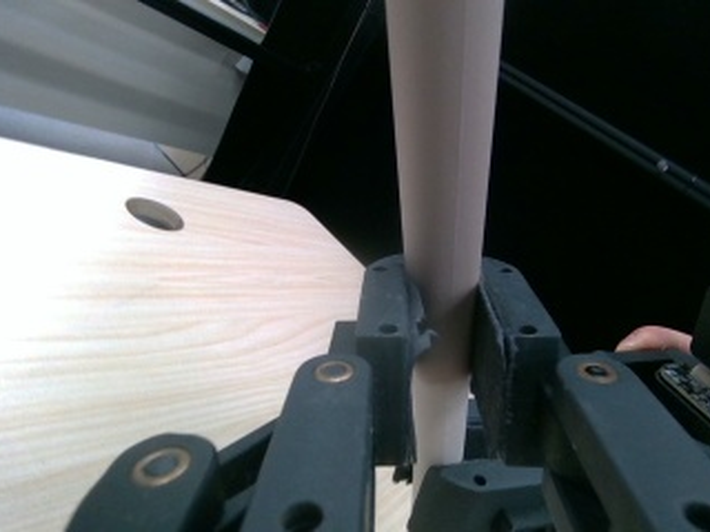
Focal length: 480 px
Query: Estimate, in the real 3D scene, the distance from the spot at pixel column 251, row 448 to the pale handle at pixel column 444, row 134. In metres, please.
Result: distance from the spot at pixel column 251, row 448 to the pale handle at pixel column 444, row 134 is roughly 0.055 m
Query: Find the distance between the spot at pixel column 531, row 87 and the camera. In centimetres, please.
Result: Relative to the camera, the spot at pixel column 531, row 87 sits at a depth of 111.7 cm.
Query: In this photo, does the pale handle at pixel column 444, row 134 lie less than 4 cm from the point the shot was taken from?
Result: Nope.
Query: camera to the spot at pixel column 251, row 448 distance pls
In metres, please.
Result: The spot at pixel column 251, row 448 is at a depth of 0.070 m.
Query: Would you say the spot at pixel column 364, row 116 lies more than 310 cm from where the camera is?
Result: Nope.
